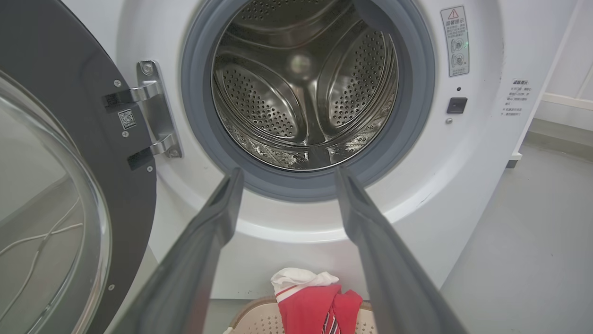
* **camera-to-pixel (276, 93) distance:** 68.4 centimeters
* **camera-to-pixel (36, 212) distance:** 21.0 centimeters
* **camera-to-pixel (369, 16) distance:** 30.1 centimeters
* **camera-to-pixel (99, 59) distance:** 22.7 centimeters
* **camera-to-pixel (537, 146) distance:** 119.7 centimeters
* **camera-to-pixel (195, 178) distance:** 38.8 centimeters
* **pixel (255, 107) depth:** 72.0 centimeters
